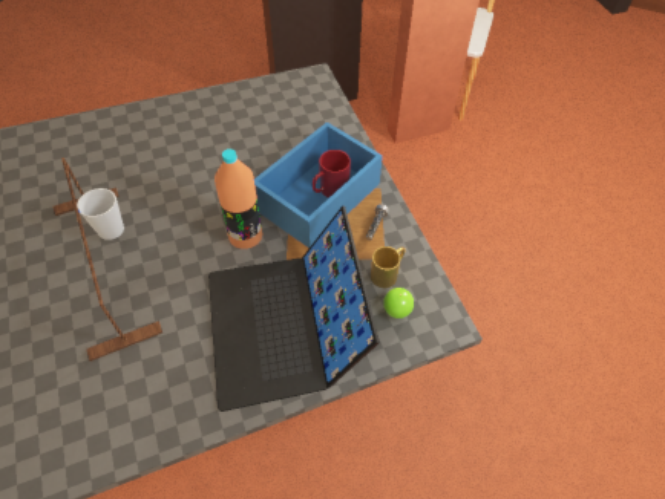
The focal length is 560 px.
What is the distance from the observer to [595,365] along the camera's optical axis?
7.512 ft

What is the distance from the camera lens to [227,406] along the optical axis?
1.260 meters

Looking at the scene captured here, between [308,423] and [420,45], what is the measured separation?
1.687m

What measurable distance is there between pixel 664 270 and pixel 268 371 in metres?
2.125

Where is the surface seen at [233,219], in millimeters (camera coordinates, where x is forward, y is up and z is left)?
(1398, 74, 239)

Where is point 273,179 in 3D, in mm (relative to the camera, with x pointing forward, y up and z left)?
(1530, 188, 158)

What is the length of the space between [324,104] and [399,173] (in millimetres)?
1127

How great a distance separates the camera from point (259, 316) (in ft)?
4.521

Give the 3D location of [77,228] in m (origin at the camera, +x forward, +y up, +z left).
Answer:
(1.537, 0.056, 0.660)

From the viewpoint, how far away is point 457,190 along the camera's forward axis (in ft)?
9.241

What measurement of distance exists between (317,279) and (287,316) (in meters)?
0.113

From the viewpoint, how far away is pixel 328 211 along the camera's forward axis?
1.459 m

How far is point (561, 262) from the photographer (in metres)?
2.573

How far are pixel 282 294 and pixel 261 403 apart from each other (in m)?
0.267

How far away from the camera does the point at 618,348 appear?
233.0cm

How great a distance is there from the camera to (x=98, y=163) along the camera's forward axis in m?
1.667

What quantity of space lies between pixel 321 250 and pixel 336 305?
0.163 meters

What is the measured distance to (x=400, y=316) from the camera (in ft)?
4.426
